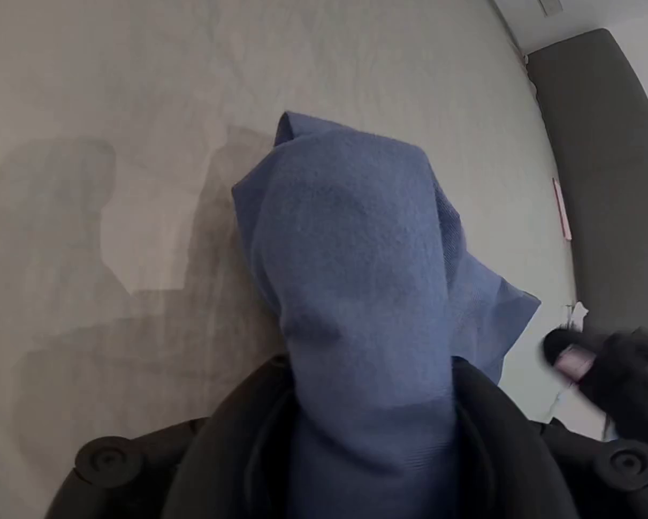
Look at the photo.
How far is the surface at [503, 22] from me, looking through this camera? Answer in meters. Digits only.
0.817
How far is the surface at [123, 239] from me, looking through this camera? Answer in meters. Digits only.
0.086
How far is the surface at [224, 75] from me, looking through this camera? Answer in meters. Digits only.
0.112
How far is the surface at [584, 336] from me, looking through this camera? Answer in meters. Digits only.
0.144
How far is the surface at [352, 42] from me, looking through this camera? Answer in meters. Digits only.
0.170
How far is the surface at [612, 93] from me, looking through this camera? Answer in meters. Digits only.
0.714
